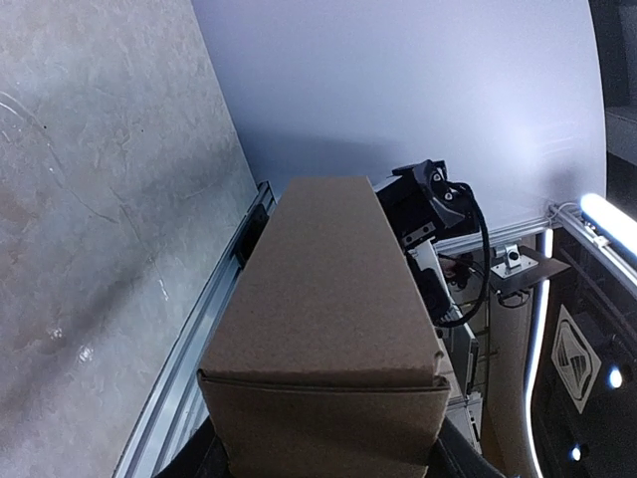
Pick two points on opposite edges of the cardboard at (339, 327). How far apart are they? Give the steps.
Actual span ≈ 4.6 cm
Endpoints: (219, 327), (432, 327)
Span in pixels = 432 - 219 = 213 px
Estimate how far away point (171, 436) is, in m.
0.293
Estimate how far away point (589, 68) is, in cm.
63.2
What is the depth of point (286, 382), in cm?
6.2
